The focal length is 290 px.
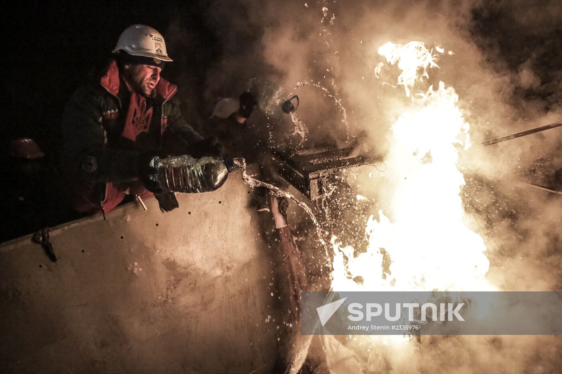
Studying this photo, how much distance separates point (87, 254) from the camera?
2686 millimetres

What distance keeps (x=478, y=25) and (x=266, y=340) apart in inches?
231

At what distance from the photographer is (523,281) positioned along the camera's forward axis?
4918 millimetres

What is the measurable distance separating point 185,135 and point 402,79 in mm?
3385

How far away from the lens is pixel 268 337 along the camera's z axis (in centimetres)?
401

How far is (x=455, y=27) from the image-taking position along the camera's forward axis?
4.57 meters

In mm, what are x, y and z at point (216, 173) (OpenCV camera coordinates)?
(-524, -107, 2326)

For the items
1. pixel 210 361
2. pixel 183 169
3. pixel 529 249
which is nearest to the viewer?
pixel 183 169

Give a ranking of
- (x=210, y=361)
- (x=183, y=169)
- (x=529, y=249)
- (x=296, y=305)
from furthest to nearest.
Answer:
(x=529, y=249) → (x=296, y=305) → (x=210, y=361) → (x=183, y=169)

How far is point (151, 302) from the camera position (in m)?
3.08

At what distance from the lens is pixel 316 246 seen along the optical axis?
14.2 ft

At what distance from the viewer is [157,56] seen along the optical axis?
2.97 metres

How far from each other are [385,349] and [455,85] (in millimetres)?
4348

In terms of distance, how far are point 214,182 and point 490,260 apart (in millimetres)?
5203

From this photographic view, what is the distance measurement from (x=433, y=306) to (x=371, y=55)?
413 centimetres

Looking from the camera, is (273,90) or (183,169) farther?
(273,90)

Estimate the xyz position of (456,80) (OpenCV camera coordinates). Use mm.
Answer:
(2895, -1758, 4754)

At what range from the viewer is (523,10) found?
459 centimetres

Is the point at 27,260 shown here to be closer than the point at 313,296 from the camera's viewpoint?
Yes

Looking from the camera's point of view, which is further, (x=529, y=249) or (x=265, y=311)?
(x=529, y=249)

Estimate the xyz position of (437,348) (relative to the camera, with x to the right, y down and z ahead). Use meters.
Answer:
(2.51, 2.58, 4.60)

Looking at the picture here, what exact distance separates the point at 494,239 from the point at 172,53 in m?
6.30

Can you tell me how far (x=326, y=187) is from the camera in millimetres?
3475
